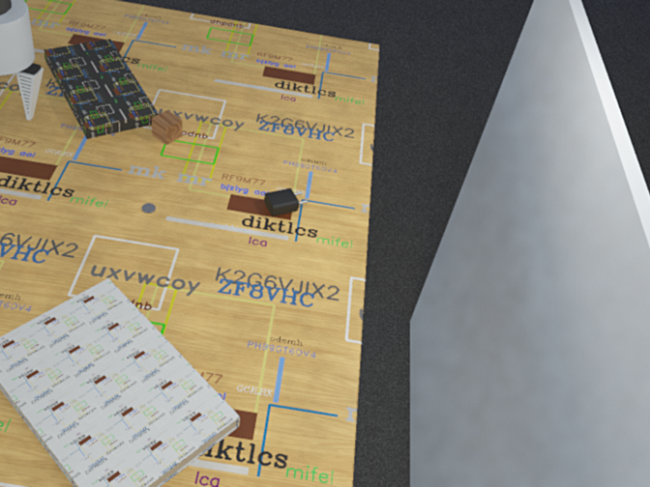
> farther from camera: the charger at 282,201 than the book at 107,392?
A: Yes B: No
A
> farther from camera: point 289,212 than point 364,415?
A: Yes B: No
B
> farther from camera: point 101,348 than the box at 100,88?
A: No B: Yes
A
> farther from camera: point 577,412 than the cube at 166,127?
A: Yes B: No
B
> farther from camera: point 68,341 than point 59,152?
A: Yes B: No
B
